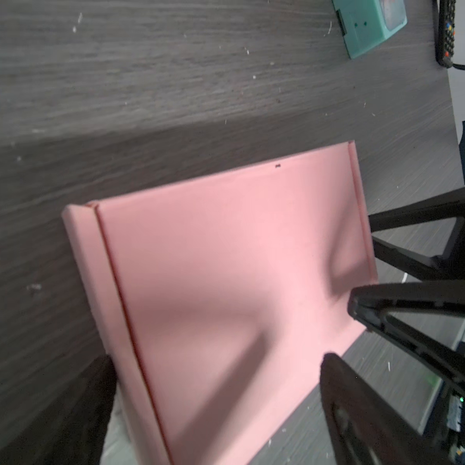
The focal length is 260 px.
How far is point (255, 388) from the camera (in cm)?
10.3
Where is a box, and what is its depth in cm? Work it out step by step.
Position in the image: (228, 261)
Opposite edges: (207, 176), (267, 439)
Span in the image = sqrt((267 - 207)^2 + (439 - 176)^2) = 270 px
True span ≈ 10.2 cm
Distance = focal length * true span / span in the image = 260 * 10.2 / 270 = 9.8 cm
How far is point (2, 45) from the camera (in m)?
0.094
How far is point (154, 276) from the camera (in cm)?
8.3
